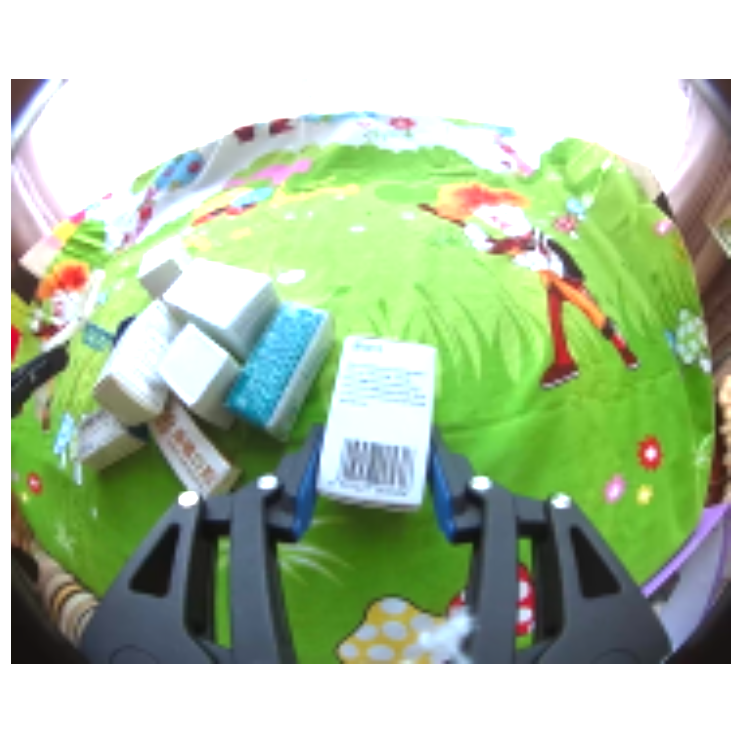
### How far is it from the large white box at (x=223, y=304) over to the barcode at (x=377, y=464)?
0.118 m

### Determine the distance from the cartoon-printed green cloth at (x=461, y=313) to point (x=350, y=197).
0.183 m

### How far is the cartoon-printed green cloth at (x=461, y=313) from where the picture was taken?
0.174 m

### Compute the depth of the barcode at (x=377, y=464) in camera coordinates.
0.093 m

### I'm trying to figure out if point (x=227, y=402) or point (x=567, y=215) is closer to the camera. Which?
point (x=227, y=402)

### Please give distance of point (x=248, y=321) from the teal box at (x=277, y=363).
0.033 m

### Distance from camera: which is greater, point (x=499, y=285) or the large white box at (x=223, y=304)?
point (x=499, y=285)

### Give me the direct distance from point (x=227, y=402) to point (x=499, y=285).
0.193 m

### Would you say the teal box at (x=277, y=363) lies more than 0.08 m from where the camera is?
yep

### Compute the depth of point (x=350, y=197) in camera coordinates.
0.257 m

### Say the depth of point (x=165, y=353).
0.120 m

